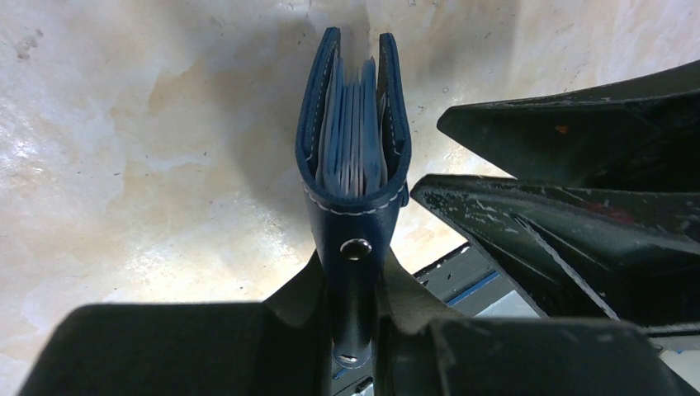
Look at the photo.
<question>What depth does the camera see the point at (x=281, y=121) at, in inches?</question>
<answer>5.2 inches</answer>
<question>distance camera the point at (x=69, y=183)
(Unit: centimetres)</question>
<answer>11.0 centimetres</answer>
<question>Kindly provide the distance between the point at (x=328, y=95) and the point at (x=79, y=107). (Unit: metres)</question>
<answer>0.071 metres</answer>
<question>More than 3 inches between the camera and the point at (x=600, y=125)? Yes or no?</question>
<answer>yes</answer>
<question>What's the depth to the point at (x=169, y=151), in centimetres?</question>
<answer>11.9 centimetres</answer>
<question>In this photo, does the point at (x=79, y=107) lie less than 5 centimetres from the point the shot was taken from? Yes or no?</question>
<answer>no</answer>
